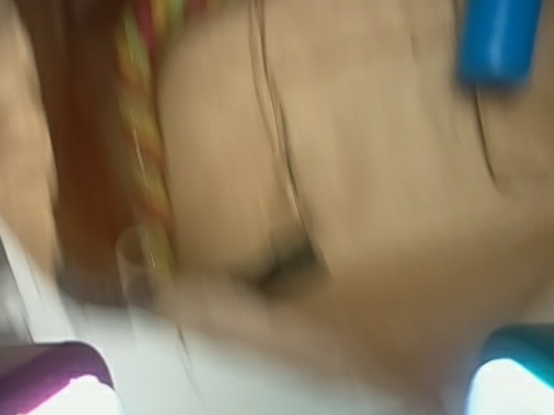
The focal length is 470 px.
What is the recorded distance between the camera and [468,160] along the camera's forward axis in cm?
23.6

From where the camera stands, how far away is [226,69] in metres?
0.249

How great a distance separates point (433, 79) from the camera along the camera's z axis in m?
0.238

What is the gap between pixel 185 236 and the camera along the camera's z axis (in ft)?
0.825

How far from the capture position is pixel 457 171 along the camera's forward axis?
237 mm

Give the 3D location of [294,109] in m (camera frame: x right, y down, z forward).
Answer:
(0.009, -0.051, 0.246)

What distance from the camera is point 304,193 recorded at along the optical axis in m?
0.246

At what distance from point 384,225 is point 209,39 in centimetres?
13.4

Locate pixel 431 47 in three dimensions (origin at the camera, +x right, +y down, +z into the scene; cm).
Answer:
(7.9, -8.1, 23.7)

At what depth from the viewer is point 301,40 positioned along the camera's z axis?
0.245 meters

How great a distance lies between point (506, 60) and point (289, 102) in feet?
0.345

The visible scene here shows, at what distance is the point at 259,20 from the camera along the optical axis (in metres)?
0.246

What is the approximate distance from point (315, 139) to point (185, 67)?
7.9 centimetres

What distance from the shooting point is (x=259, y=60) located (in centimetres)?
24.7

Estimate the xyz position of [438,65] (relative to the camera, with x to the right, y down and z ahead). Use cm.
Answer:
(8.2, -7.2, 23.7)
